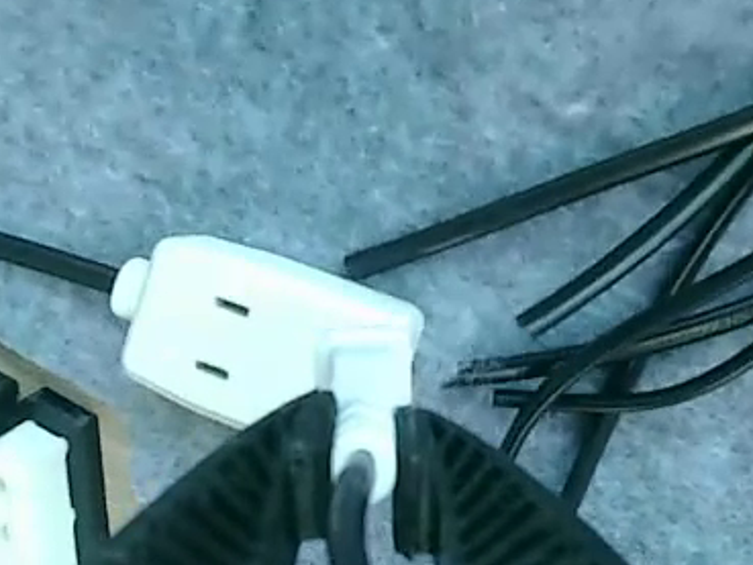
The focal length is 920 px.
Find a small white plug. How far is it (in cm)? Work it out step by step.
Pixel: (237, 325)
Endpoints: (228, 424), (285, 260)
Size in pixels = sqrt((285 - 228)**2 + (424 - 260)**2) = 174 px
Physical size ~ 3.1 cm
Depth = focal length * physical size / size in pixels = 920 * 3.1 / 174 = 16.4 cm
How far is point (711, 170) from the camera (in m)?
0.16
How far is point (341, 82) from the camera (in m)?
0.17
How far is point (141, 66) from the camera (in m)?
0.17
